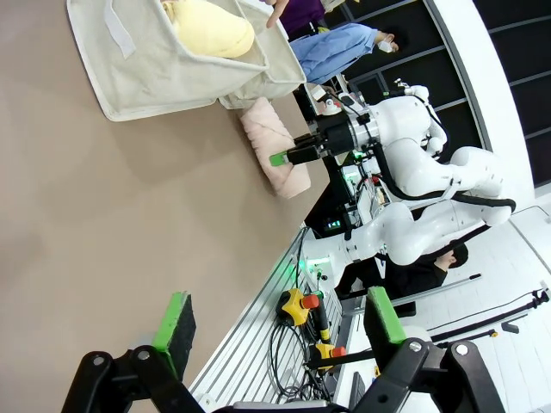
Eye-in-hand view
point-to-point distance the pink towel seen at x=274, y=146–the basket seen at x=147, y=72 - 0.351 m
depth to the basket seen at x=147, y=72 - 0.303 m
distance camera to the pink towel seen at x=274, y=146 - 0.624 m
the spot at x=217, y=289 camera depth - 0.426 m
the spot at x=366, y=362 depth (from camera) - 1.176 m
the spot at x=22, y=89 depth value - 0.229 m
d(the spot at x=217, y=289, the spot at x=472, y=252) - 3.675 m
distance from camera to the spot at x=472, y=252 - 3.170 m
